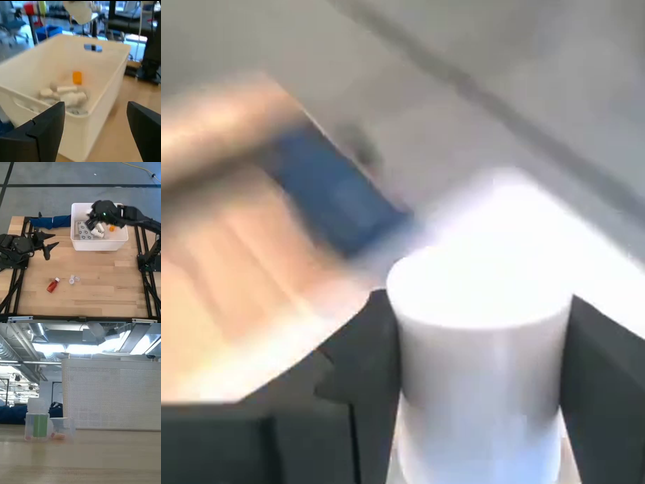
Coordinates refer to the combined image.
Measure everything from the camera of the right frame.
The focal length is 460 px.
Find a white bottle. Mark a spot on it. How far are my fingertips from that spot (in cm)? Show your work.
Where the fingertips would meet: at (469, 318), depth ~ 10.9 cm
White bottle: at (478, 345), depth ~ 8.0 cm
Ahead = object depth - fingertip depth = 8.0 - 10.9 = -2.9 cm
Right of the fingertips ~ -0.1 cm
Down from the fingertips ~ 0.0 cm
Total distance = sqrt(ahead**2 + right**2 + down**2) = sqrt((-2.9)**2 + (-0.1)**2 + 0.0**2) = 2.9 cm
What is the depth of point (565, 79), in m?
2.056
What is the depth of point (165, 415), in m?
0.035
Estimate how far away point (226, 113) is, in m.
0.688
